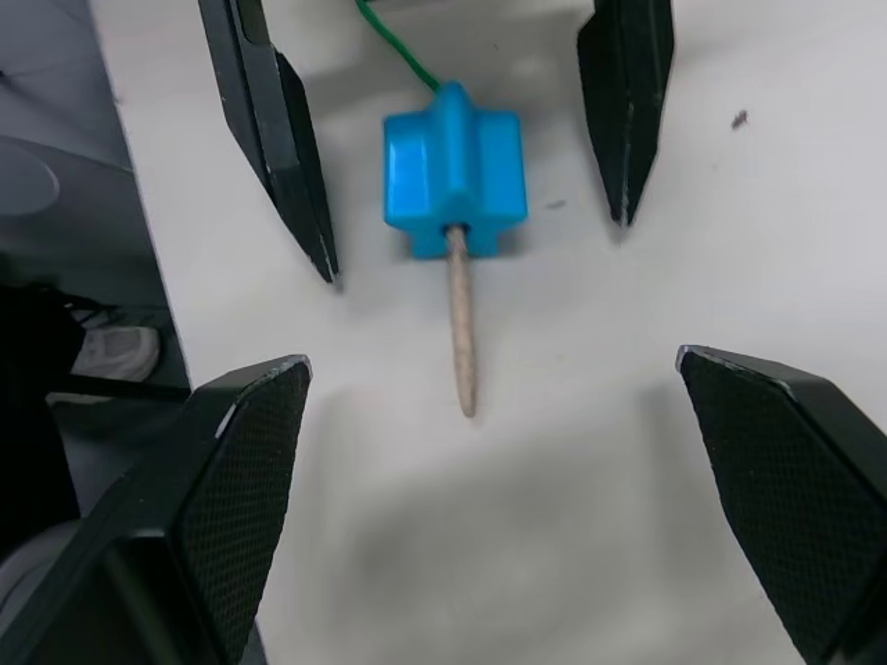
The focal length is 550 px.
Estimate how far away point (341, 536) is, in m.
0.11
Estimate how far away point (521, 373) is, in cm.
12.5
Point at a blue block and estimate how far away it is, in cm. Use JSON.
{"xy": [453, 160], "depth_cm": 11.3}
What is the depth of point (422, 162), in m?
0.12
